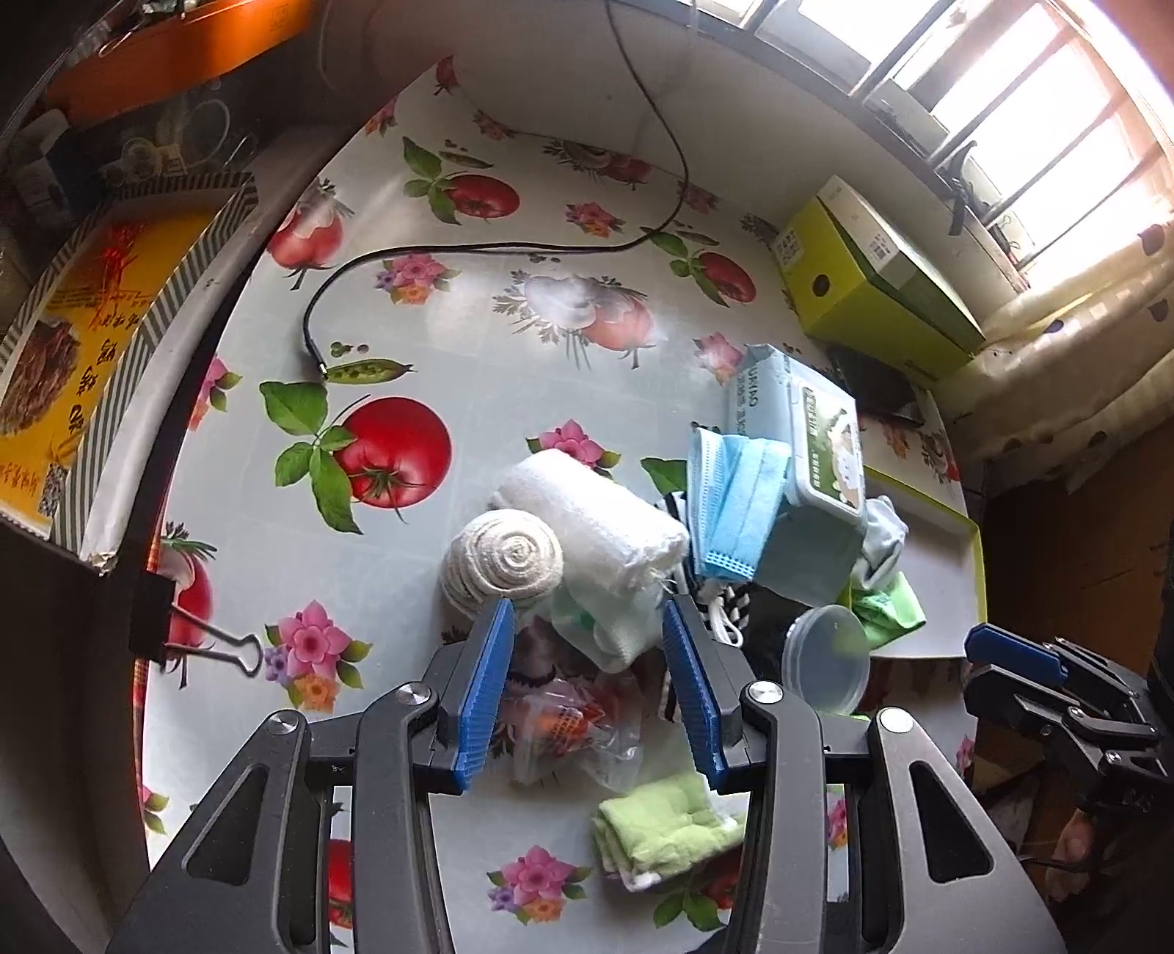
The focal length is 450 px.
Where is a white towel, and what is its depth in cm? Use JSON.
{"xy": [507, 555], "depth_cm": 16.0}
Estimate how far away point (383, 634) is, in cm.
20.6
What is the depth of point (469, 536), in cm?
16.4
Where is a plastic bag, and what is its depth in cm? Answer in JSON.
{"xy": [585, 723], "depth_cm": 19.4}
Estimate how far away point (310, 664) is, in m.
0.19
